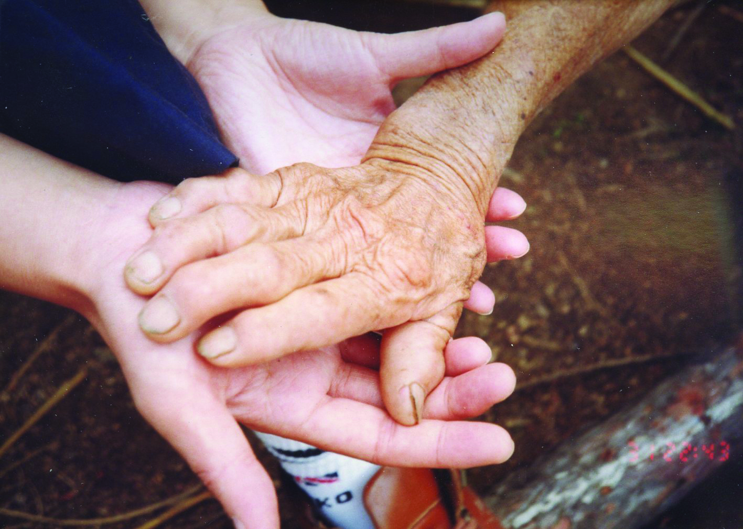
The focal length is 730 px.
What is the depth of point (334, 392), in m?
0.325
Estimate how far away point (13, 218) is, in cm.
31.4
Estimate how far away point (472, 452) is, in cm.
30.0
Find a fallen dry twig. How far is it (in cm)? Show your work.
Pixel: (680, 87)
Edges: (625, 47), (733, 128)
Span in pixels = sqrt((733 - 625)^2 + (128 - 47)^2) = 135 px
Actual span: about 12.0 cm
Depth = focal length * actual span / span in pixels = 730 * 12.0 / 135 = 64.9 cm
